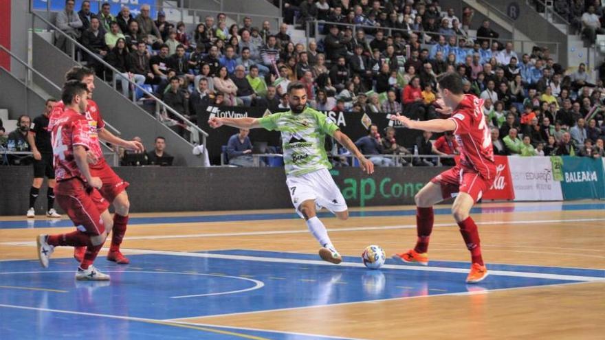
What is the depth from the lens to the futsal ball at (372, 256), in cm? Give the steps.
Edge pixels: (361, 256), (385, 256)
True span across the view ≈ 28.0 cm
Apparent span = 385 − 361 = 24 px
Focal length ≈ 1040 px
Distance from the camera = focal length × true span ÷ apparent span = 1040 × 28.0 ÷ 24 = 1213.3 cm
